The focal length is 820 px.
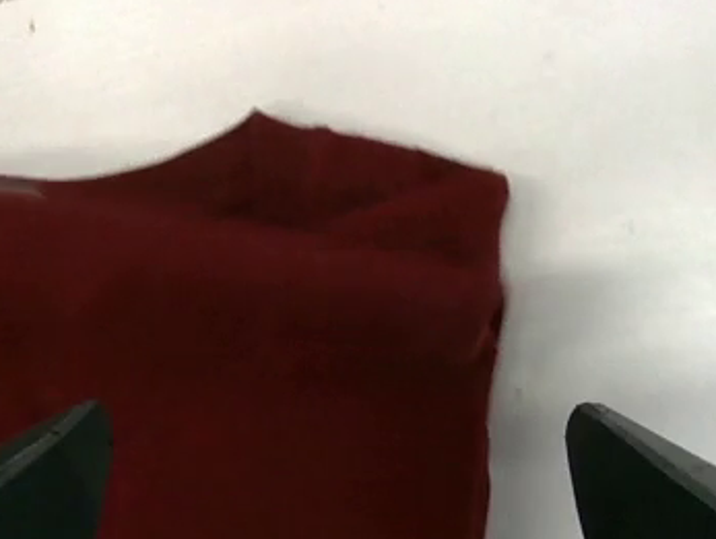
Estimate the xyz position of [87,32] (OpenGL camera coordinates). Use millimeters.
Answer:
(-91, 80, -277)

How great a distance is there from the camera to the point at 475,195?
0.772ft

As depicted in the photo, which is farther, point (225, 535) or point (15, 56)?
point (15, 56)

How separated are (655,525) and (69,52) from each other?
9.61 inches

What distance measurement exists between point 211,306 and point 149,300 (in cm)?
2.1

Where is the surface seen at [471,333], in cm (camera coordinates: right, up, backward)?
(3.2, -1.8, -22.7)

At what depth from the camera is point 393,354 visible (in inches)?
9.10

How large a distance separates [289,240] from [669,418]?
0.118 m

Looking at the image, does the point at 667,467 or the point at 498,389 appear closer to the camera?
the point at 667,467

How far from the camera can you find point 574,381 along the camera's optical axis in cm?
22.9

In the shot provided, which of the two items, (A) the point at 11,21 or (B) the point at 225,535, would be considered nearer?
(B) the point at 225,535

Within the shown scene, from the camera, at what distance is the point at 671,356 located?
223mm

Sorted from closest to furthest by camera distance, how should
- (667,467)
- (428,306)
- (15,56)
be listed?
(667,467)
(428,306)
(15,56)

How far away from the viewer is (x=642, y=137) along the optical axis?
0.231m

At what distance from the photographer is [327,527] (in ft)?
0.756

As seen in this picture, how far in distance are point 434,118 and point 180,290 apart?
0.091 metres

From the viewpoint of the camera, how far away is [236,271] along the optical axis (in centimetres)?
23.7

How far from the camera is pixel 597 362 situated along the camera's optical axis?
0.228m

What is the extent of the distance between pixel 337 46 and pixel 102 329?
0.372 feet

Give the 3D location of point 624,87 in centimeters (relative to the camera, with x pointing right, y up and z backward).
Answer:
(7.5, 5.1, -23.4)

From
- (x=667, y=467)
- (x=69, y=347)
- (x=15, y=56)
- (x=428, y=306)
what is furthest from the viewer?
(x=15, y=56)

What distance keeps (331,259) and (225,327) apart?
0.037 metres

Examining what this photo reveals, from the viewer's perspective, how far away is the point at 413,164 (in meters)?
0.242
